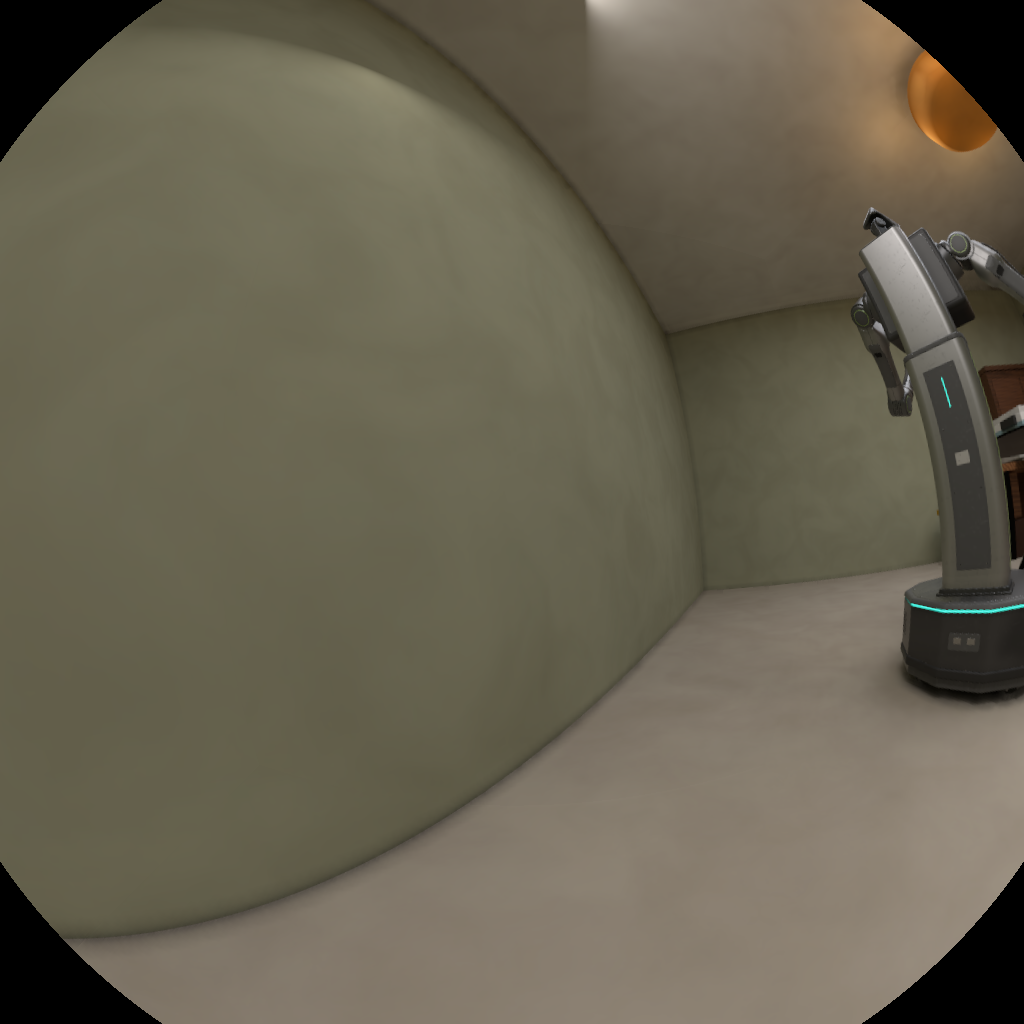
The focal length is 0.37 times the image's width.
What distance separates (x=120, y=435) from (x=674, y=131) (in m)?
2.80

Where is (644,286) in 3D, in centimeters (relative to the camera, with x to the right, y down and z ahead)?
(123.4, -210.0, 289.4)

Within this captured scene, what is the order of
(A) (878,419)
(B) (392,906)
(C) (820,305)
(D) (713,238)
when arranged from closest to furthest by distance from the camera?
(B) (392,906)
(D) (713,238)
(A) (878,419)
(C) (820,305)

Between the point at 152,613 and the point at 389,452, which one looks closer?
the point at 152,613

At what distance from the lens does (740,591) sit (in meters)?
2.94

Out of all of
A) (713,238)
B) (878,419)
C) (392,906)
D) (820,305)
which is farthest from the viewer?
(820,305)

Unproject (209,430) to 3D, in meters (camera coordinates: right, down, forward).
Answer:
(-0.356, -0.096, 0.332)

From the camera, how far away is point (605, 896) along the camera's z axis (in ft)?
1.00

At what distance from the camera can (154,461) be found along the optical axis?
27.3 centimetres

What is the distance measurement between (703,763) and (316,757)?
75.0cm

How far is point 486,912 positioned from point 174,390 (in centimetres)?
76.4

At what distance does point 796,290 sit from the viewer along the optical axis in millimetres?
2530

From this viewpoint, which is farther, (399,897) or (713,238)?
(713,238)

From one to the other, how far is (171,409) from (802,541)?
13.285ft

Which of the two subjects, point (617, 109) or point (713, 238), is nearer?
point (617, 109)

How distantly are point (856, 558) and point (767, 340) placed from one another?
2.38 metres

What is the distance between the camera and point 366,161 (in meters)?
0.52

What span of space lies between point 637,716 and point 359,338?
1.13 meters

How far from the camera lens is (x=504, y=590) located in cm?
75.9

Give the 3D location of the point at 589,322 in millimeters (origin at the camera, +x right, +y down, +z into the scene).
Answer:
(336, -822, 1456)

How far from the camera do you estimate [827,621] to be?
4.588 feet

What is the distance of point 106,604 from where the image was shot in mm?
210

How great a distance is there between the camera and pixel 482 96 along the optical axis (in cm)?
103.3
